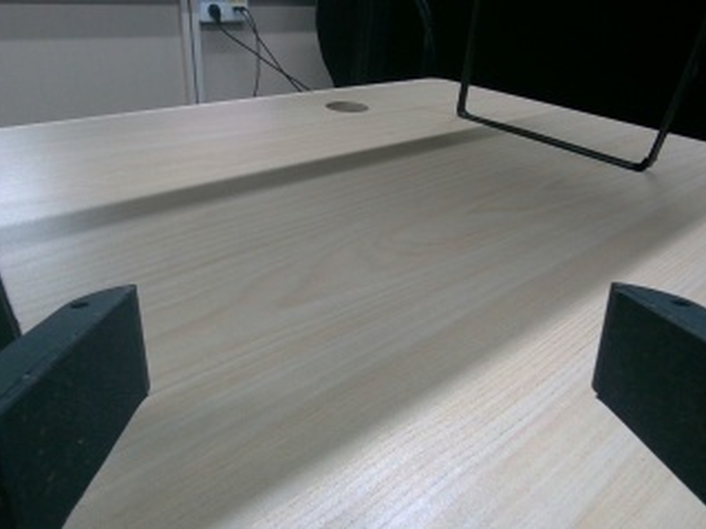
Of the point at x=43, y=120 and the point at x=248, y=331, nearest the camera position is the point at x=248, y=331.
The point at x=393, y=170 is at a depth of 35 cm.
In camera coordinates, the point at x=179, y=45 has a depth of 160 cm.
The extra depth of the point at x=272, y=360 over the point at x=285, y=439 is 3 cm.
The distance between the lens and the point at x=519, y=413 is 15 cm.
